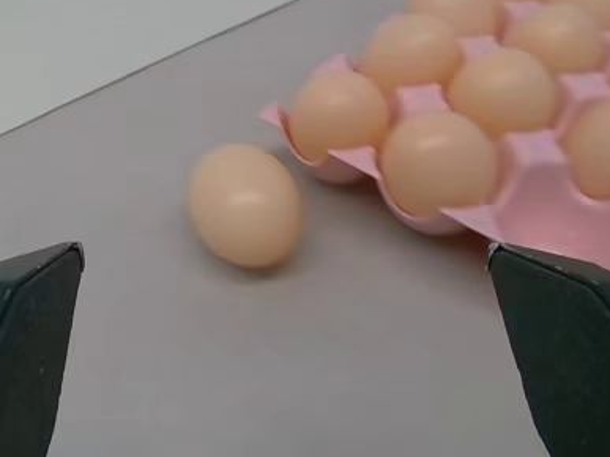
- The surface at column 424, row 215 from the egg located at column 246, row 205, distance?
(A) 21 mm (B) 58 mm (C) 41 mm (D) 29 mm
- B
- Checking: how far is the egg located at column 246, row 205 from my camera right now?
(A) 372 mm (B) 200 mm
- B
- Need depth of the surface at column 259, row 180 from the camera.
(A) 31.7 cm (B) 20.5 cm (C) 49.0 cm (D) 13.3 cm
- B
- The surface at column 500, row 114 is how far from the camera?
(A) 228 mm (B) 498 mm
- A
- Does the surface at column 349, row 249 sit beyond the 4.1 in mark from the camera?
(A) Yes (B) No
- A
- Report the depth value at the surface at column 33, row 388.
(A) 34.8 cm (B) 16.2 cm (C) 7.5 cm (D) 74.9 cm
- C
